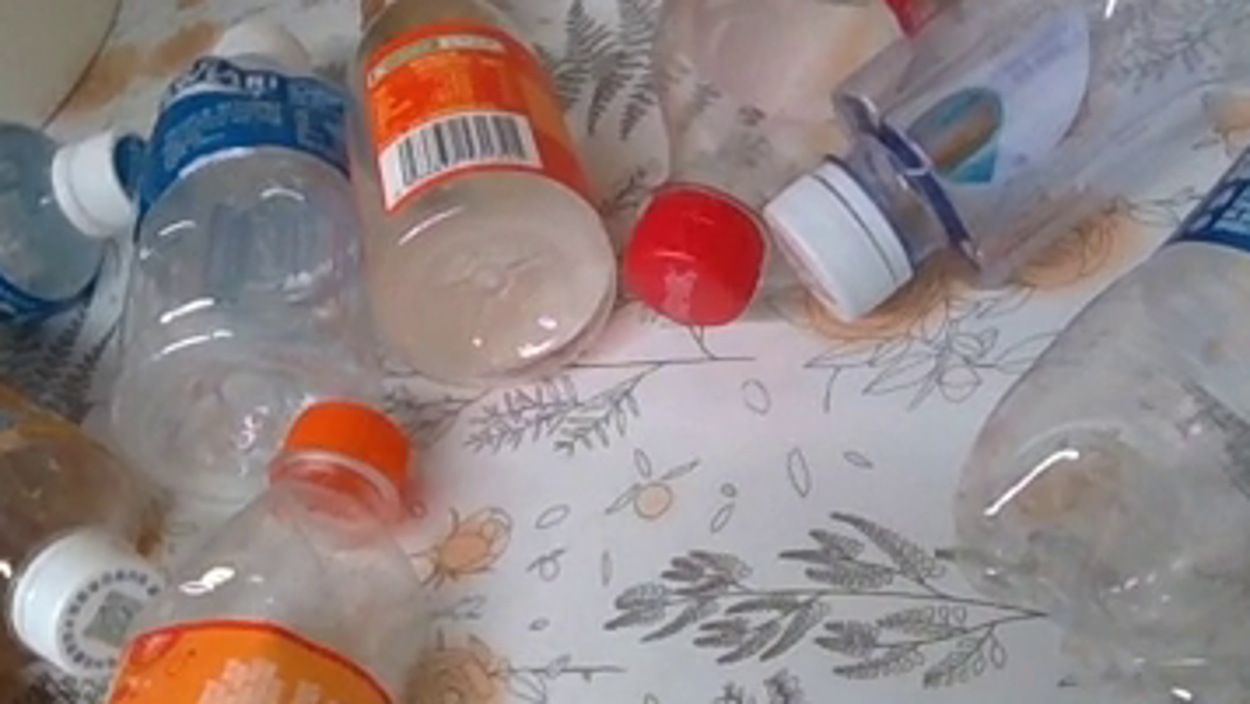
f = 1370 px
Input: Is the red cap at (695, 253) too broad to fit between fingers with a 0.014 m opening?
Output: yes
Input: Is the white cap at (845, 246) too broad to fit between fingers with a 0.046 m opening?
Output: no
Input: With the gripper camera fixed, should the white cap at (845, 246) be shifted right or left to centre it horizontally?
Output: left
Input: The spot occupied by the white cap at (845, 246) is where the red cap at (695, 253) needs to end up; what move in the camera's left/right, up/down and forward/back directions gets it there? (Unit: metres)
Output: 0.032 m right; 0.001 m up; 0.010 m back
